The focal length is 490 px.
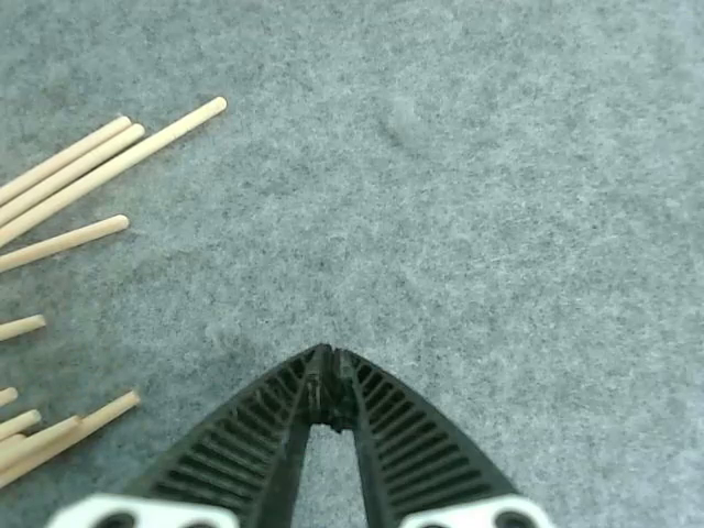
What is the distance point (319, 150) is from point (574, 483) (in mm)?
145

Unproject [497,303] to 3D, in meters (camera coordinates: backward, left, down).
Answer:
(-0.168, -0.045, 0.013)

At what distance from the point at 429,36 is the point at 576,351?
0.146 meters

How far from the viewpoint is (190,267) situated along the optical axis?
0.179 metres

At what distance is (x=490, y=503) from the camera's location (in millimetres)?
76

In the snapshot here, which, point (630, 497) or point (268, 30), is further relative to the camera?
point (268, 30)

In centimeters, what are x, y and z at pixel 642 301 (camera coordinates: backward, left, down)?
(-16.5, -9.2, 1.2)

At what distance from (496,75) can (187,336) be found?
0.524 feet

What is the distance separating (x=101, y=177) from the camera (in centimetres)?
19.2

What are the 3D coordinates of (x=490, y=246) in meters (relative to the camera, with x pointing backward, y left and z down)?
(-0.176, -0.044, -0.006)

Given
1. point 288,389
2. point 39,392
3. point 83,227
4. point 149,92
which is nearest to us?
point 288,389

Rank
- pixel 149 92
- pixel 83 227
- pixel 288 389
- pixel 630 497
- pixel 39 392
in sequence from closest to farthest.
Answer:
1. pixel 288 389
2. pixel 630 497
3. pixel 39 392
4. pixel 83 227
5. pixel 149 92

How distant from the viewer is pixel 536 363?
0.160 meters

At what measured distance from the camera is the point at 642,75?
0.669ft

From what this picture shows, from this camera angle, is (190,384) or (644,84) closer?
(190,384)

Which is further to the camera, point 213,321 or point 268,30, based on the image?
point 268,30

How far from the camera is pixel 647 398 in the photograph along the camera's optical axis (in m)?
0.154

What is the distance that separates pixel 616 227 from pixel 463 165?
0.059 metres

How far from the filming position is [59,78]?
0.722 ft

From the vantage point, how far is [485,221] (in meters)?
0.180

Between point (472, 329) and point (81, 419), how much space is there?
0.127 metres

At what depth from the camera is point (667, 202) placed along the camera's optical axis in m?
0.179

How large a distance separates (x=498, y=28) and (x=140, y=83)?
0.520ft
